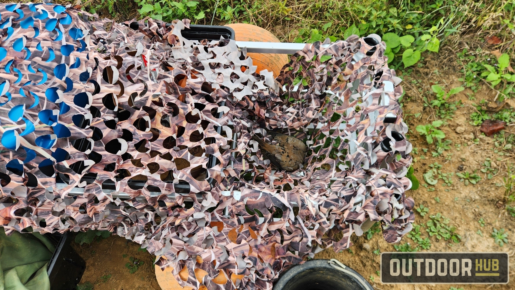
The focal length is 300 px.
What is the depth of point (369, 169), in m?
0.878
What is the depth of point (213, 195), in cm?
86.4
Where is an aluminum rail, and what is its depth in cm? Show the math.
Location: (273, 47)
Edges: (236, 44), (328, 46)
Size in the image = √((328 − 236)² + (46 − 44)²) = 92 px
Actual size ≈ 35.2 cm
Distance = focal length × actual size ÷ size in the image = 300 × 35.2 ÷ 92 = 114.8 cm
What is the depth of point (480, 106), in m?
1.504
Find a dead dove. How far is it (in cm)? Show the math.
Location: (283, 151)
Edges: (254, 139), (303, 159)
Size in the image = √((303 − 254)² + (159 − 139)²) = 53 px
Actual size ≈ 21.2 cm
Distance = focal length × actual size ÷ size in the image = 300 × 21.2 ÷ 53 = 120.0 cm
